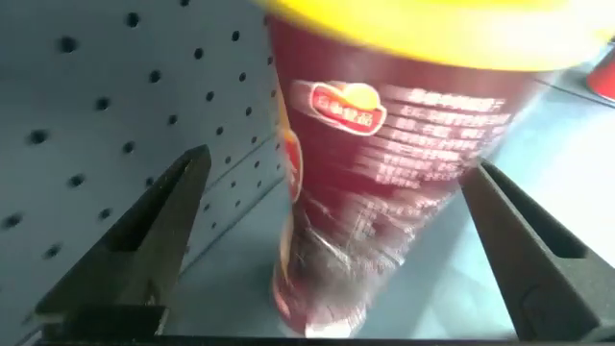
How far off is the surface at (256, 220) from whoever took this picture? Reply in plain English.
The surface at (256, 220) is at a depth of 0.252 meters.
Would the surface at (26, 124) be farther from the viewpoint than the surface at (94, 143)? Answer yes or no.
no
Between the surface at (147, 254) and the surface at (19, 222), which is nearer the lens? Reply in plain English.
In this photo, of the surface at (19, 222) and the surface at (147, 254), the one closer to the camera is the surface at (147, 254).
Find the depth of the surface at (249, 225). Reply in plain English.
By my estimate, the surface at (249, 225) is 0.249 meters from the camera.
